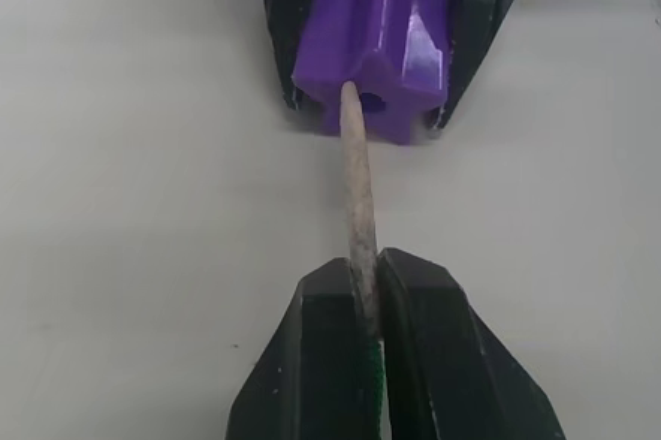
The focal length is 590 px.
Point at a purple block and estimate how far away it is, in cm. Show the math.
Position in the image: (377, 44)
Edge pixels: (304, 29), (448, 55)
Size in the image = √((448 − 304)² + (55 − 29)²) = 146 px
True size ≈ 3.1 cm
Distance = focal length × true size / size in the image = 590 × 3.1 / 146 = 12.5 cm
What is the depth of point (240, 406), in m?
0.068
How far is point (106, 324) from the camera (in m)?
0.118
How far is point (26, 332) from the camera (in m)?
0.116
